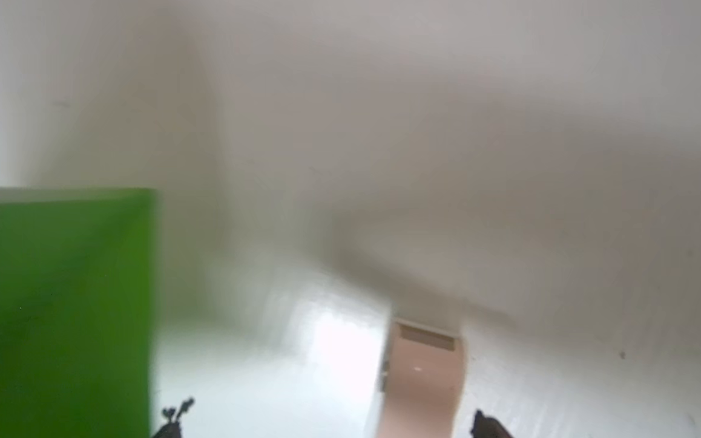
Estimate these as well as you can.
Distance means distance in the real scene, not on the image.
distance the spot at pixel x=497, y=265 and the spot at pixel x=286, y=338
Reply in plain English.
The straight-line distance between the spot at pixel x=497, y=265 and the spot at pixel x=286, y=338 is 8.6 cm.

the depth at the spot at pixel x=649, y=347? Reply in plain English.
The distance from the camera to the spot at pixel x=649, y=347 is 14.9 cm.

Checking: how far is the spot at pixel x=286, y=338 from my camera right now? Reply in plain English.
The estimated depth of the spot at pixel x=286, y=338 from the camera is 16.6 cm.

